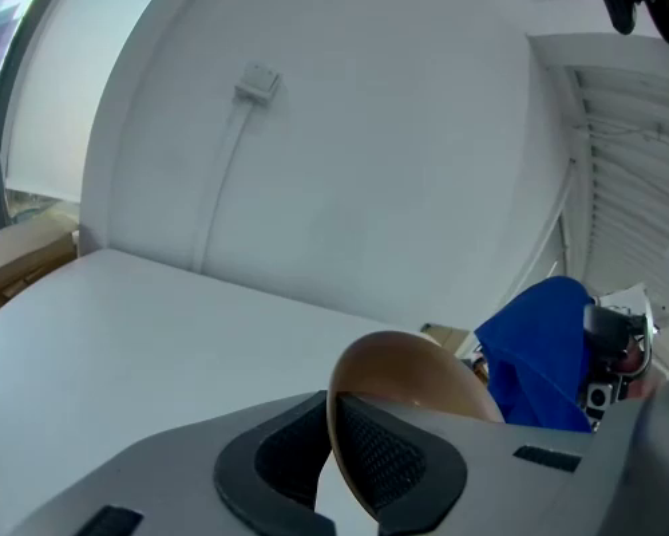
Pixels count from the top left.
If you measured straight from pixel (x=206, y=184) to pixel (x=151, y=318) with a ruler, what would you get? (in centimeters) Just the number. 33.9
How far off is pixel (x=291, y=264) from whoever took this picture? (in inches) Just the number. 24.0
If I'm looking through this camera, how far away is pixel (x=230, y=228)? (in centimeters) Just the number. 50.9
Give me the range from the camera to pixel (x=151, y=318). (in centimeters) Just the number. 29.6
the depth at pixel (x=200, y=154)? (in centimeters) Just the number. 41.0
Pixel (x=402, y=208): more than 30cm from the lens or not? yes
